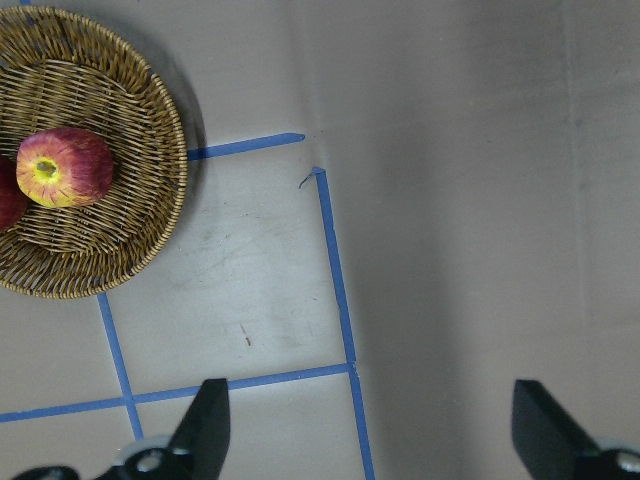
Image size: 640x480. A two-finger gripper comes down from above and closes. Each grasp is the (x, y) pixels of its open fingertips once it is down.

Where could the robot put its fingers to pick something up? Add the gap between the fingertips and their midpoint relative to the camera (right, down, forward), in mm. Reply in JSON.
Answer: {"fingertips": [[55, 115], [83, 216]], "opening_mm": 88, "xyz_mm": [-225, -63, 406]}

